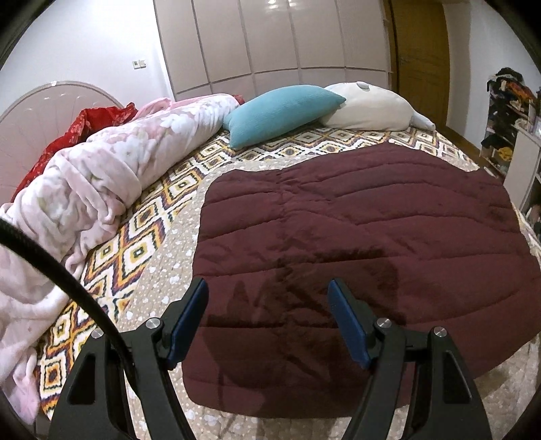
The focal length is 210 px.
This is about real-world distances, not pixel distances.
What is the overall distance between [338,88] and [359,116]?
155mm

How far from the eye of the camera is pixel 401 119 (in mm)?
622

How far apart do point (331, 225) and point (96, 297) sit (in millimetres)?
441

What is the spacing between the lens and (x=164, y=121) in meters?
0.60

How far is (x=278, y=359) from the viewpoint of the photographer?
132 millimetres

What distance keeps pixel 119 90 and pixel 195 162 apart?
124.0 centimetres

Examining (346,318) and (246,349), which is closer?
(346,318)

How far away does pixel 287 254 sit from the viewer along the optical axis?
0.19 meters

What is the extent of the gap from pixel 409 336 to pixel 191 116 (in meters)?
0.88

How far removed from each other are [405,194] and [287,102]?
0.58 meters

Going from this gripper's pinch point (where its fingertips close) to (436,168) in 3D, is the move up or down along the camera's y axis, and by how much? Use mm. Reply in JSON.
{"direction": "up", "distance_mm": 122}

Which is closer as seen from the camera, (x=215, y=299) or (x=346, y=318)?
(x=346, y=318)

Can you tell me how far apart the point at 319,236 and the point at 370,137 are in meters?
0.63

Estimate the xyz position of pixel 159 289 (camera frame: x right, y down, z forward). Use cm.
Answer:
(-17.6, 10.3, 29.0)

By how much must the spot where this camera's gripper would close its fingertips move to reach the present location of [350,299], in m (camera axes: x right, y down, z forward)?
(0.040, 0.002, -0.038)

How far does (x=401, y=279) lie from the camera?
0.487ft

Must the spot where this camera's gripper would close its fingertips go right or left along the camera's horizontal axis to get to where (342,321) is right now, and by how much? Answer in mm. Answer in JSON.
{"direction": "right", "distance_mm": 36}

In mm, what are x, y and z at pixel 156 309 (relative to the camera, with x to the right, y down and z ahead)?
(-169, 126, 259)

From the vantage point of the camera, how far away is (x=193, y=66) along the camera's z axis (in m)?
1.51

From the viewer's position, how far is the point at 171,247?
1.193 feet

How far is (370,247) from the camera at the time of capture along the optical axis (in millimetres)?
176

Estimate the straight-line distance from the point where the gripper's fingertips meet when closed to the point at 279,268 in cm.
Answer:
5.4

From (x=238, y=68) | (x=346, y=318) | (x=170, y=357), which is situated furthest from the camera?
(x=238, y=68)

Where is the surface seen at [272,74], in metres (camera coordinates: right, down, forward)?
(0.024, -1.415, 1.576)

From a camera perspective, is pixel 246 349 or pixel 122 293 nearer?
pixel 246 349

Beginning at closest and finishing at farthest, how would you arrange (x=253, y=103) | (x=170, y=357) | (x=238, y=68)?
(x=170, y=357)
(x=253, y=103)
(x=238, y=68)

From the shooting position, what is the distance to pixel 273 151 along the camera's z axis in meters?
0.63
